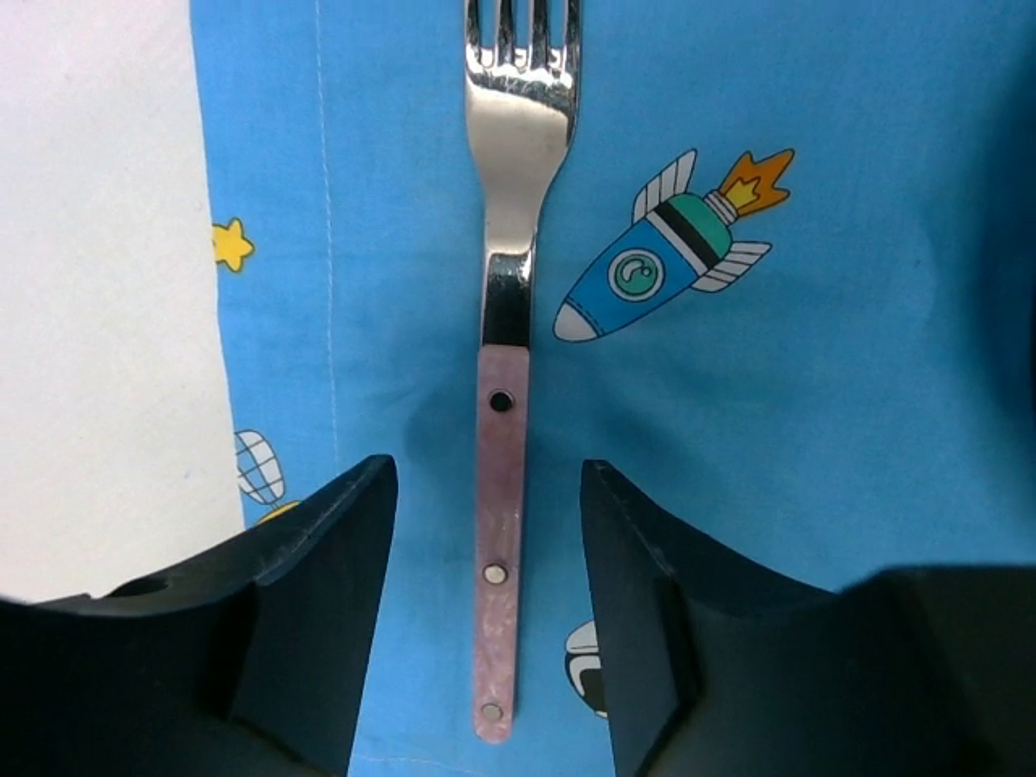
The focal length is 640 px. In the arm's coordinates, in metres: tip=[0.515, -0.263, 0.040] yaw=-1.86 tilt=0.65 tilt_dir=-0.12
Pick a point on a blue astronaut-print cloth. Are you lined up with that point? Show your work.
Blue astronaut-print cloth: at (785, 274)
Spot straight below the gripper: (489, 467)
Error right in the image ≈ 0.063 m
Error up in the image ≈ 0.047 m
Image right, in the arm's axes = (cos(yaw), sin(yaw)) = (cos(-1.86), sin(-1.86)) = (-0.285, -0.958)
Image up, in the arm's axes = (-sin(yaw), cos(yaw)) = (0.958, -0.285)
Move = error right * image right + error up * image up = 0.063 * (-0.285, -0.958) + 0.047 * (0.958, -0.285) = (0.027, -0.074) m
Target = tip + move = (0.515, -0.263) + (0.027, -0.074) = (0.542, -0.337) m
Length of the move = sqrt(0.027^2 + (-0.074)^2) = 0.079 m
Lined up (within 0.02 m)? 0.079 >= 0.02, so no
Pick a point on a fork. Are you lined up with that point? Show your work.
Fork: at (520, 89)
Spot straight below the gripper: (489, 467)
Error right in the image ≈ 0.007 m
Error up in the image ≈ 0.084 m
Image right, in the arm's axes = (cos(yaw), sin(yaw)) = (cos(-1.86), sin(-1.86)) = (-0.285, -0.958)
Image up, in the arm's axes = (-sin(yaw), cos(yaw)) = (0.958, -0.285)
Move = error right * image right + error up * image up = 0.007 * (-0.285, -0.958) + 0.084 * (0.958, -0.285) = (0.078, -0.031) m
Target = tip + move = (0.515, -0.263) + (0.078, -0.031) = (0.593, -0.294) m
Length of the move = sqrt(0.078^2 + (-0.031)^2) = 0.084 m
Lined up (within 0.02 m)? 0.084 >= 0.02, so no
